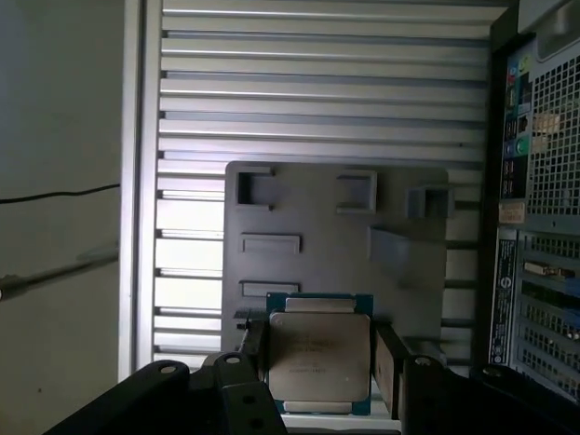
Operator: How far is it from the spot at pixel [546, 151] over to the cpu seen at [319, 355]?
Robot: 25.0cm
Operator: How far is it from the spot at pixel [311, 254] over to the spot at pixel [487, 104]?
Robot: 21.9cm
Operator: How far is it from the spot at pixel [505, 289] over to the spot at pixel [394, 156]?
Robot: 16.4cm
